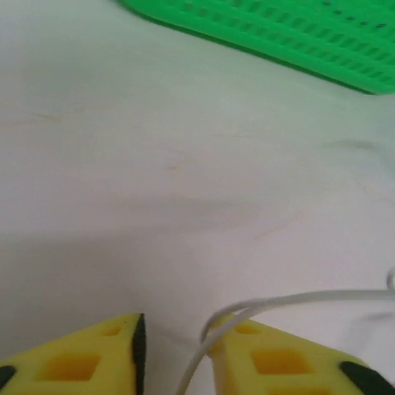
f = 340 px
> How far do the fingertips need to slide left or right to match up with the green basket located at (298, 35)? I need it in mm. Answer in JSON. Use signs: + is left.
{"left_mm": -56}
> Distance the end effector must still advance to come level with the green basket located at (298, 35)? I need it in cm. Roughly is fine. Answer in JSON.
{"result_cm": 10}
